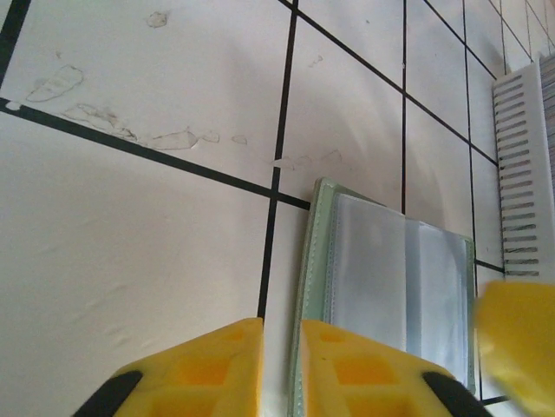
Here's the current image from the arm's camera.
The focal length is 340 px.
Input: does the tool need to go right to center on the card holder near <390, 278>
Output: Yes.
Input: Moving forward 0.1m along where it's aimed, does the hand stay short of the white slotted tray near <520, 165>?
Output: Yes.
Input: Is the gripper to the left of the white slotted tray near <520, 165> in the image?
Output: Yes.
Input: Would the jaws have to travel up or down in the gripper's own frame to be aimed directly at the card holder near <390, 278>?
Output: Down.
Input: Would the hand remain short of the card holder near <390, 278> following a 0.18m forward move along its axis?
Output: No.
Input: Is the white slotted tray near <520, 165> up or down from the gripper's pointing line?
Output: Down.
